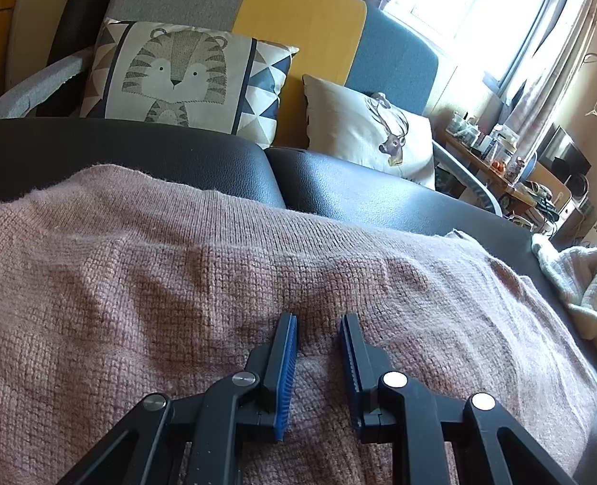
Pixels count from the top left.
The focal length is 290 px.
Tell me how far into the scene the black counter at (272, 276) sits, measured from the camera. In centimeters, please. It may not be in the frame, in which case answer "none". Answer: none
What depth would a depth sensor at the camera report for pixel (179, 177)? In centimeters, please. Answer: 22.9
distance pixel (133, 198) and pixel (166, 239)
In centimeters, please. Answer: 3.8
